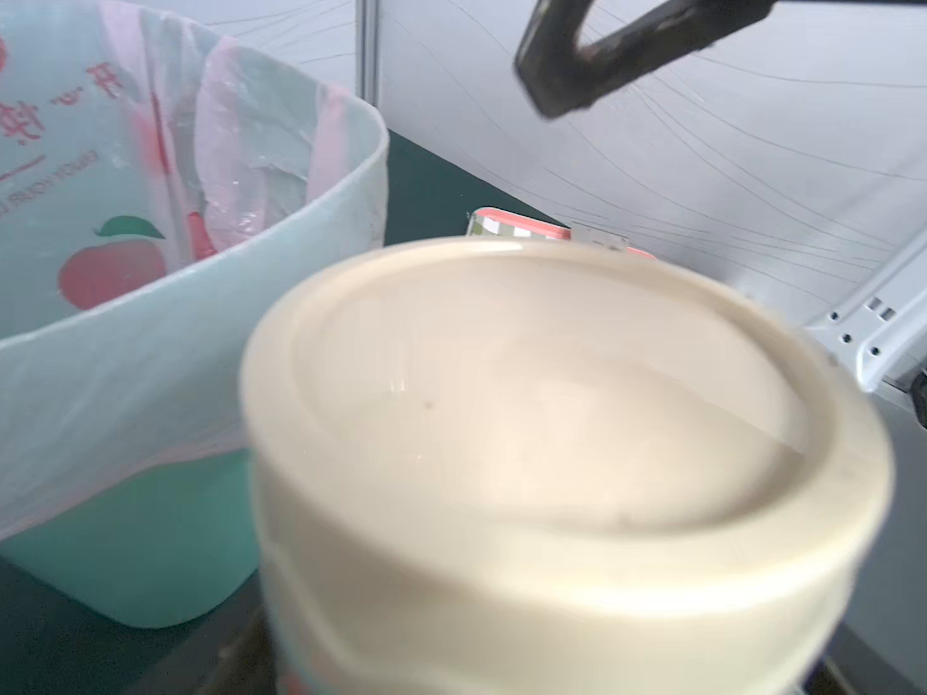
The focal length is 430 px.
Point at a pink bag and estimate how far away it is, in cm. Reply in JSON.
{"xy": [80, 133], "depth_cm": 24.2}
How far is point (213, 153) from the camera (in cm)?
25.5
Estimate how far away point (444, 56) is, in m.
0.737
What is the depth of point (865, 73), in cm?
48.5
